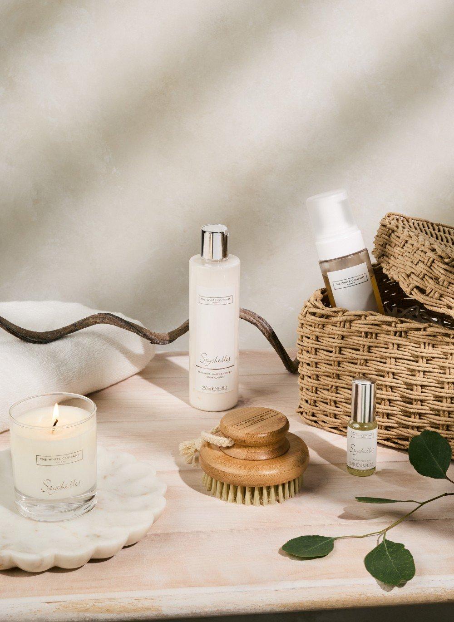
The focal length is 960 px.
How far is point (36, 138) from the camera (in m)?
1.380
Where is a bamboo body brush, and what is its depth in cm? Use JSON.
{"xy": [250, 457], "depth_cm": 87.2}
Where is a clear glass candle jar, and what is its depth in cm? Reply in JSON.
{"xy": [54, 455], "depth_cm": 81.9}
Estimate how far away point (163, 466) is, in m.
0.957
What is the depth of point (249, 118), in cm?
138.1
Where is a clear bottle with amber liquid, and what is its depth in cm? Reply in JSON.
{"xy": [343, 254], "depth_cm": 99.8}
